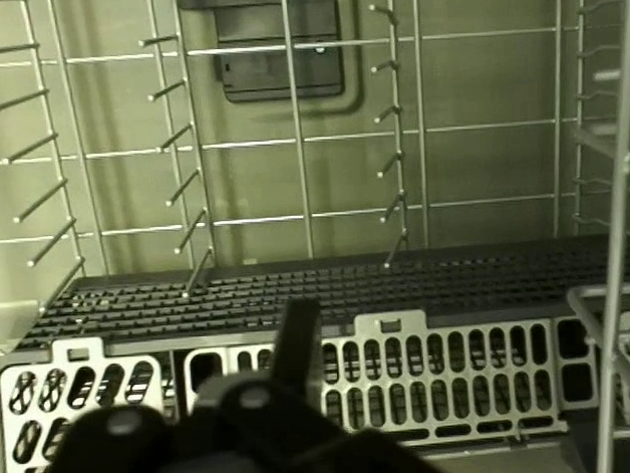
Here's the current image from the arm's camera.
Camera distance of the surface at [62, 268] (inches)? Maybe 25.1in.
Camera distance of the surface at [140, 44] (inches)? Maybe 22.2in.
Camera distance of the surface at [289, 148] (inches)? Maybe 24.3in.
